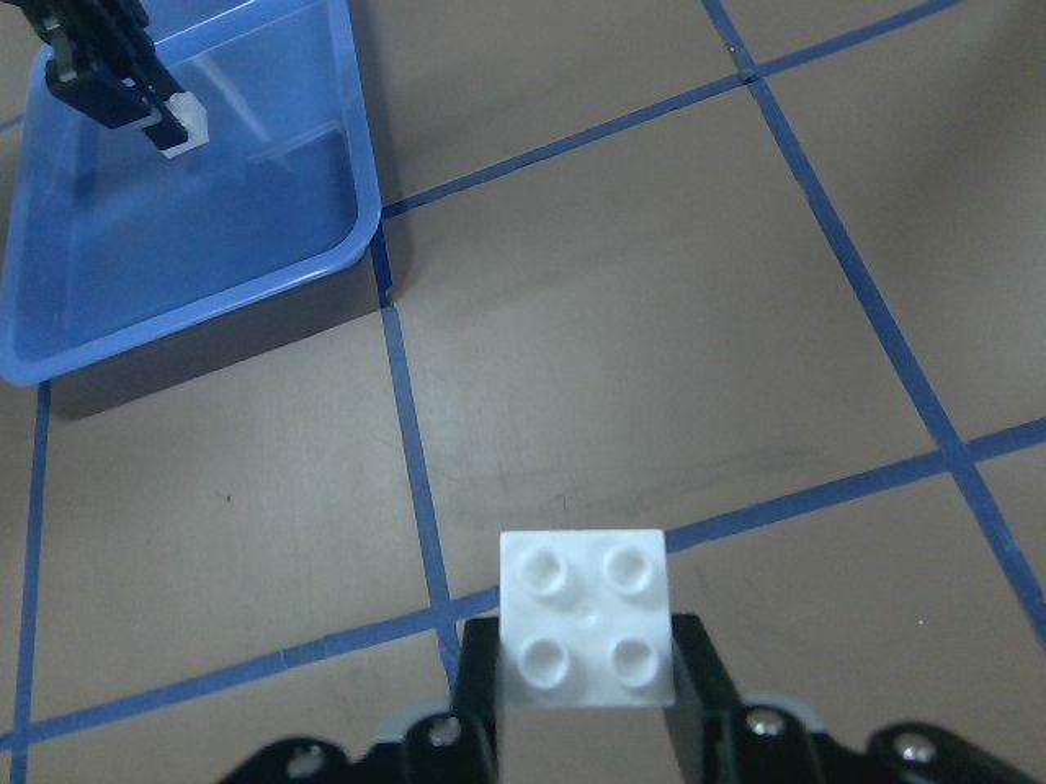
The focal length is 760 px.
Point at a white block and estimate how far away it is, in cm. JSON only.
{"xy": [585, 616], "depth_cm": 14.2}
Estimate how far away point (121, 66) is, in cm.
45.2
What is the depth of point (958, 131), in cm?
38.5
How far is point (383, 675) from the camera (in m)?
0.35
